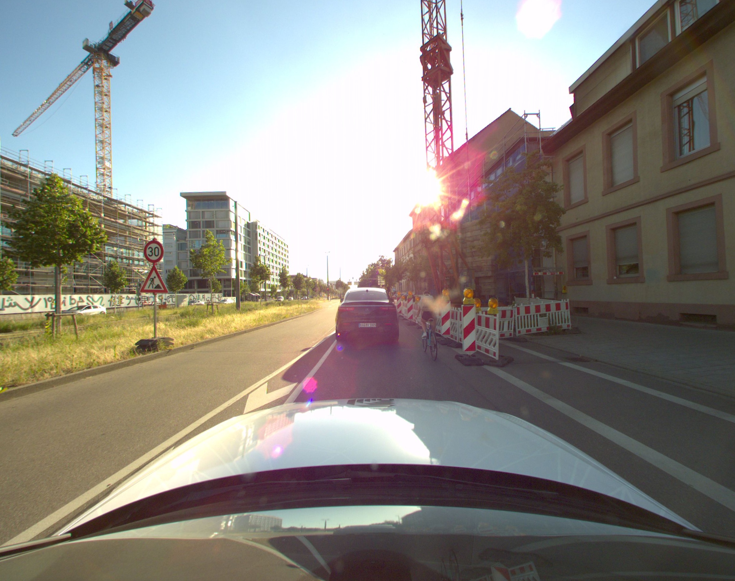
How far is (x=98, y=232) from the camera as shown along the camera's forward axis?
10292 mm

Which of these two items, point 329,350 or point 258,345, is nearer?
point 329,350

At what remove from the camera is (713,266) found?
8.38 metres

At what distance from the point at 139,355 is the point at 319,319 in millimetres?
11074

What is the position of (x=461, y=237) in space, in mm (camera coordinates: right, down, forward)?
(5184, -2874, 15948)

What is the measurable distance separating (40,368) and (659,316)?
16770 millimetres

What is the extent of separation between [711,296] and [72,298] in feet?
191

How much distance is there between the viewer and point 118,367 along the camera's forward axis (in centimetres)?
598

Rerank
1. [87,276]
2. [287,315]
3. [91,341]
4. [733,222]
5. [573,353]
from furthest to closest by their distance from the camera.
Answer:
[87,276] → [287,315] → [91,341] → [733,222] → [573,353]

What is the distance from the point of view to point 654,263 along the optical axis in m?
9.81

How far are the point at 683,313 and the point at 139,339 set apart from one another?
1709 cm

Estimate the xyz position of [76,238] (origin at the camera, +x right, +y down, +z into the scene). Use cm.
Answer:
(-990, -175, 975)

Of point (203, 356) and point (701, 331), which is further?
point (701, 331)

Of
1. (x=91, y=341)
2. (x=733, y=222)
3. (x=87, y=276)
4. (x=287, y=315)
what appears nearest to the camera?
(x=733, y=222)

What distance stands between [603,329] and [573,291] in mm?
4617

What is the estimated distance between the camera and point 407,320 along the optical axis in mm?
15931

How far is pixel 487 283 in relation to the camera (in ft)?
49.5

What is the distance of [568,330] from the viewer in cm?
943

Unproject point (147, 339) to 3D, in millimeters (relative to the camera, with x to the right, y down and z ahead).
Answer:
(-6880, 1498, 8993)

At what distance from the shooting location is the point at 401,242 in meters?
59.6

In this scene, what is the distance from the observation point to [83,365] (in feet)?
18.7

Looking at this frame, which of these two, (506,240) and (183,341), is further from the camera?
(506,240)

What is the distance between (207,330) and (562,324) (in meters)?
12.8
